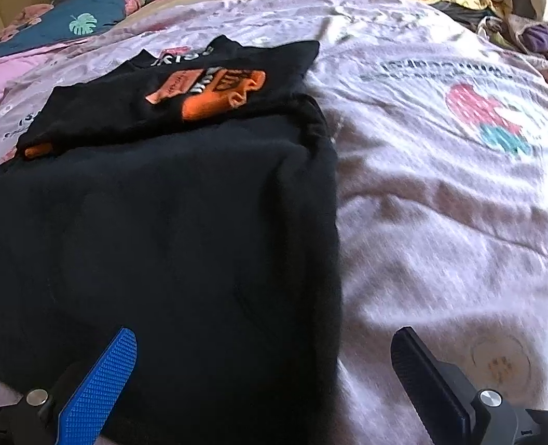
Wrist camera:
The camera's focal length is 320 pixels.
Q1. depth from camera for the point at (452,413)
No need to be exact. Tell me briefly.
A1. Looks like 0.06 m.

Q2. Could you estimate how far the point at (397,117) is from the camera? No need to be exact. Tell me briefly.
A2. Around 0.24 m.

Q3. How much distance lies between the point at (452,413) and the point at (233,328), point to point? No need to be exact. Tell me briefly.
A3. Roughly 0.10 m.

Q4. What's the distance to the point at (233,328) from the camera position? No need to be exact. Tell me briefly.
A4. Approximately 0.14 m.

Q5. The point at (214,5) vs the point at (309,429): is the first one farther from the camera? Write 1 for yes and 0 for no.
A5. 1

Q6. What's the depth to the point at (406,292)? No need to be exact. Answer in a sentence.
A6. The camera is 0.15 m from the point at (406,292).

Q7. Find the depth of the point at (47,311). No need to be exact. Tell me briefly.
A7. Somewhere near 0.16 m.

